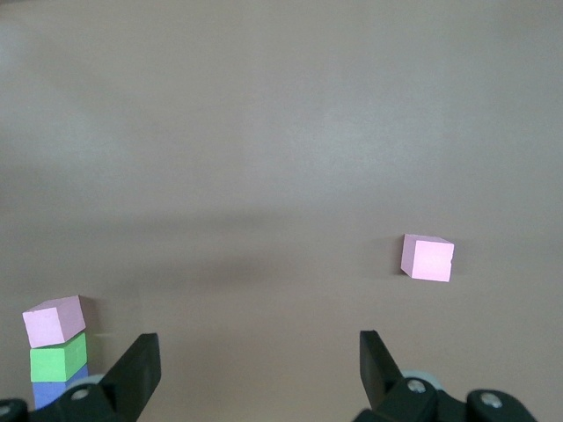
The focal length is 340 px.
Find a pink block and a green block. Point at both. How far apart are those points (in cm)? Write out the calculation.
Pink block: at (54, 321), depth ≈ 55.7 cm
Green block: at (57, 362), depth ≈ 56.3 cm
Difference across the image ≈ 7.1 cm
Depth difference = 56.3 - 55.7 = 0.6 cm
Distance = √(difference across the image² + depth difference²) = √(7.1² + 0.6²) = 7.1 cm
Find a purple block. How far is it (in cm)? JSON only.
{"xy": [46, 391], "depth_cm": 56.6}
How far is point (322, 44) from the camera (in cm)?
55.4
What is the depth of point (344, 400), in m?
0.63
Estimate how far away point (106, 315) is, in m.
0.62
